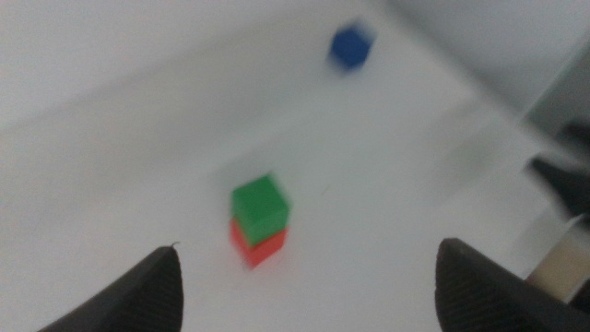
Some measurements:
[INFO] remaining stroke from the fingertips to the green cube: 30.4 cm
[INFO] fingertip-to-green cube lateral offset: Left 4.1 cm
